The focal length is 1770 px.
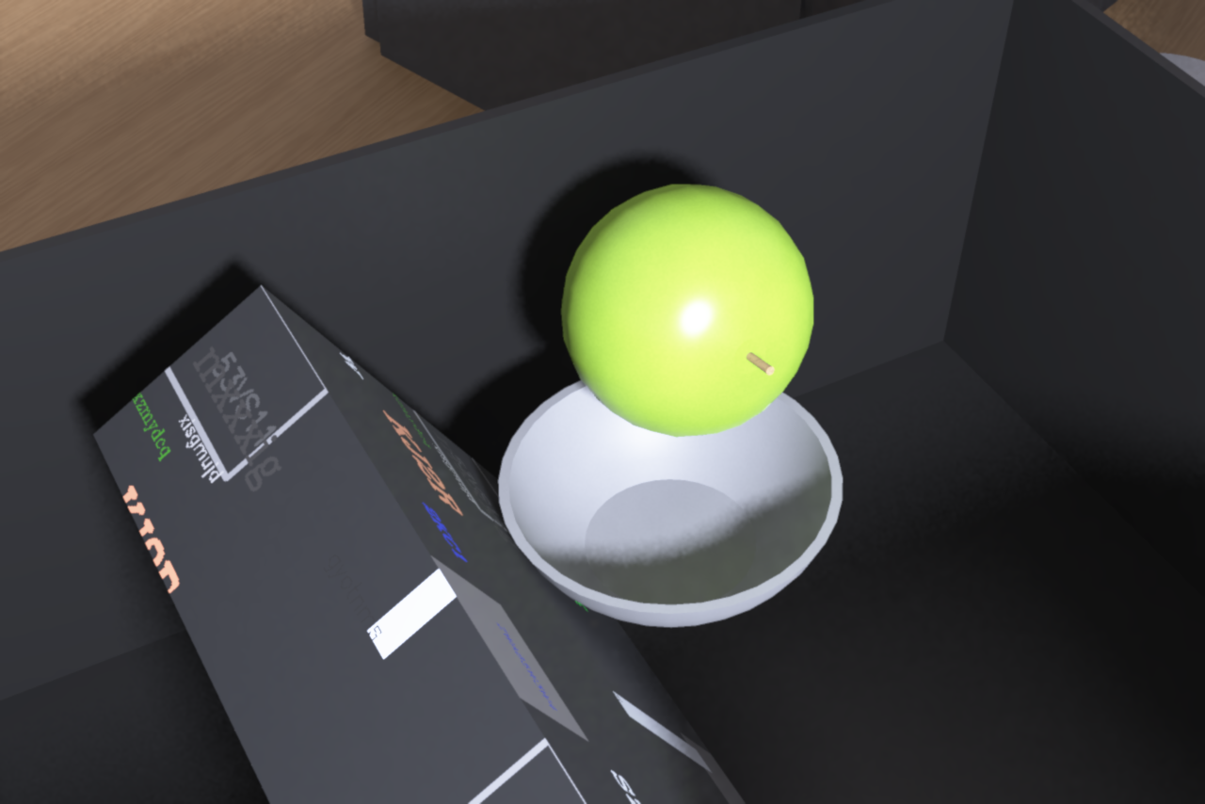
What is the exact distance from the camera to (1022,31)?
1.945 ft

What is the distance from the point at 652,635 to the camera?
58.8cm

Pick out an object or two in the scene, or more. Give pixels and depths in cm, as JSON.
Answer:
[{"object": "bowl", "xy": [668, 508], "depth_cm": 53.7}]

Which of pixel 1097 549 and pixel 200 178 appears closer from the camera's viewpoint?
pixel 1097 549

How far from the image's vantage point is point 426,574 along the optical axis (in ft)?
1.289

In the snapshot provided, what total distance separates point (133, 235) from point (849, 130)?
0.244 meters

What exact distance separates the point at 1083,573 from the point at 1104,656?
36 millimetres

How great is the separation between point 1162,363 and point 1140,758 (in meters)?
0.129

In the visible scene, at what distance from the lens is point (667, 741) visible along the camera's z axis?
1.554 feet

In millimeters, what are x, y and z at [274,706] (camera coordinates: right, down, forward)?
(-74, 68, 396)

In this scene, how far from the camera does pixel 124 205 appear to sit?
2.475ft

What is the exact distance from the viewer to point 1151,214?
0.565 meters

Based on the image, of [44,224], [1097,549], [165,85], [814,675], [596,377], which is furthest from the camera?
[165,85]

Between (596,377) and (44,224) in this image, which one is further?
(44,224)

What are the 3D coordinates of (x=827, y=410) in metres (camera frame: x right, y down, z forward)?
(0.085, 0.003, 0.668)

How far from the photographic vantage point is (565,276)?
1.868 ft

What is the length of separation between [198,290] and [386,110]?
326mm

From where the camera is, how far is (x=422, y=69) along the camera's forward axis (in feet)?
2.709
